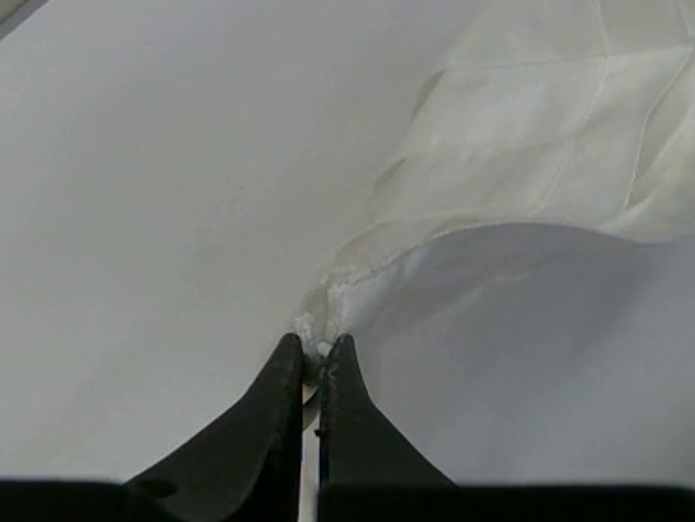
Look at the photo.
What's the depth to the point at column 170, row 143?
A: 621 mm
B: 311 mm
Answer: A: 621 mm
What distance separates the point at column 445, row 425 from the camera?
A: 1353 mm
B: 855 mm
C: 341 mm
D: 540 mm
Answer: D: 540 mm
Give the 3D distance separating the point at column 77, row 72 and the point at column 355, row 178.
A: 689 mm
B: 430 mm
C: 269 mm
Answer: C: 269 mm
